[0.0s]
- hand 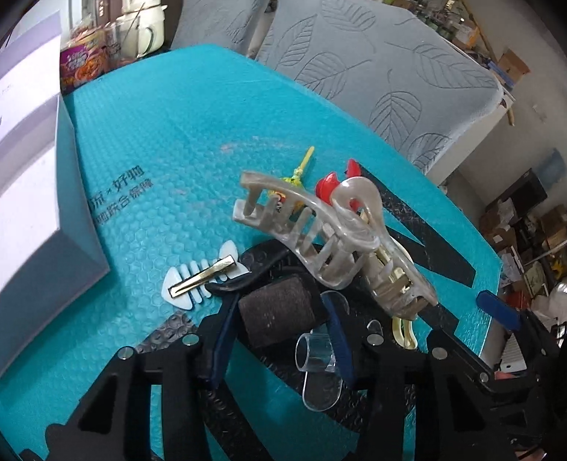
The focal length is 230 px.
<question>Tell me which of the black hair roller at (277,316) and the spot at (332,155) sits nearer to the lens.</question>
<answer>the black hair roller at (277,316)</answer>
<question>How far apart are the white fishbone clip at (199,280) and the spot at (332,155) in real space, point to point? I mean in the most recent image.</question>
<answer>0.164 m</answer>
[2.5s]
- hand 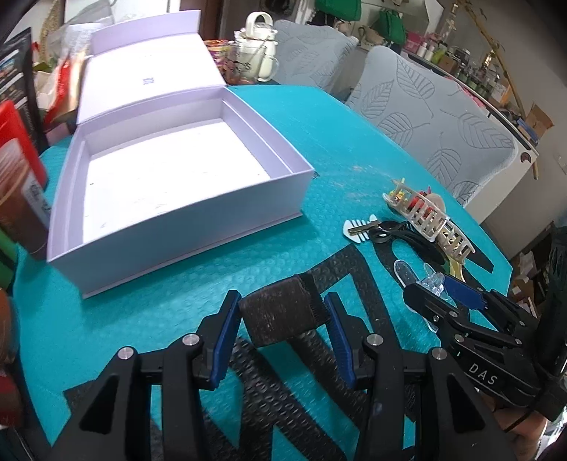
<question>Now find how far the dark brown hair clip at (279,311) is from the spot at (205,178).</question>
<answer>0.185 m</answer>
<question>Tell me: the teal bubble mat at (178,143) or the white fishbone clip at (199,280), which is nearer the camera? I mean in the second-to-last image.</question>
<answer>the white fishbone clip</answer>
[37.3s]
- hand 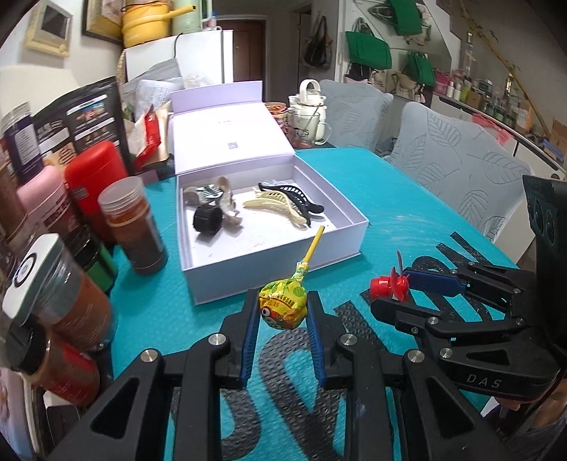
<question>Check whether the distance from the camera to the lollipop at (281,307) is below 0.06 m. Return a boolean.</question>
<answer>false</answer>
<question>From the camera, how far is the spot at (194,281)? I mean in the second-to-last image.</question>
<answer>0.164 m</answer>
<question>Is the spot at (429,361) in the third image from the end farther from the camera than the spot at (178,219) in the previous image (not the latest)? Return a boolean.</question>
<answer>false</answer>
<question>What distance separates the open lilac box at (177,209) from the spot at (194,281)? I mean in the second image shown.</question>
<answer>0.062 m</answer>
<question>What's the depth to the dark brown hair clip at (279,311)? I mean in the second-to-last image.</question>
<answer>0.092 m</answer>
